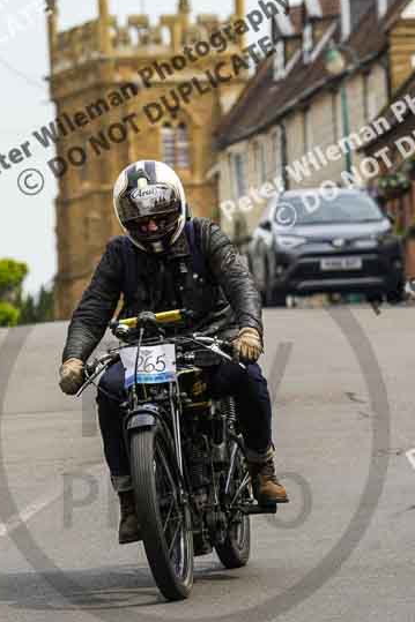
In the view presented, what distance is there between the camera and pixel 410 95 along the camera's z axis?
48.9 meters

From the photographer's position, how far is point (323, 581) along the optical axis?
8417 mm

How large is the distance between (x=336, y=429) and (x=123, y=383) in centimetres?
651

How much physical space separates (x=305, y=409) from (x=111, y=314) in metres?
7.60

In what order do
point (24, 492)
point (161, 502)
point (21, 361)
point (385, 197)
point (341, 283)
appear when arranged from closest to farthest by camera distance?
point (161, 502)
point (24, 492)
point (21, 361)
point (341, 283)
point (385, 197)

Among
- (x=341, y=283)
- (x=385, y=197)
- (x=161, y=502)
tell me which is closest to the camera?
(x=161, y=502)

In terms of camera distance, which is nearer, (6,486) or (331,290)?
(6,486)

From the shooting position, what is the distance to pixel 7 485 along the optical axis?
41.3 feet

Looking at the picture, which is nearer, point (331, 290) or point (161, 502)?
point (161, 502)

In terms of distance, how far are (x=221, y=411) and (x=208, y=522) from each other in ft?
1.61

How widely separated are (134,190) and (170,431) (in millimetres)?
983

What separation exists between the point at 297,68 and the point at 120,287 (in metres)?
65.5

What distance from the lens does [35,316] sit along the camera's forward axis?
74.1m

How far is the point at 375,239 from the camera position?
30.9 m

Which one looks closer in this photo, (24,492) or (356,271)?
(24,492)

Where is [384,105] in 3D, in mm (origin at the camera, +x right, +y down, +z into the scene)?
(4607, -5359, 54334)

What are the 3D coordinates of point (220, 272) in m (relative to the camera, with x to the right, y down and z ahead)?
(0.05, -0.16, 8.60)

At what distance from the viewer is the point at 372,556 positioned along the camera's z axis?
900 cm

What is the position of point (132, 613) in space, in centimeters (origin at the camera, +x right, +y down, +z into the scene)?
(-28, 113, 784)

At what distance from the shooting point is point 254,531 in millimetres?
10251

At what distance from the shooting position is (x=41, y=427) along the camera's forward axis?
15.9 meters

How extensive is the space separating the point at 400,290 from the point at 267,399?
23.6 meters

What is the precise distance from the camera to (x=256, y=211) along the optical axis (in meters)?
79.2
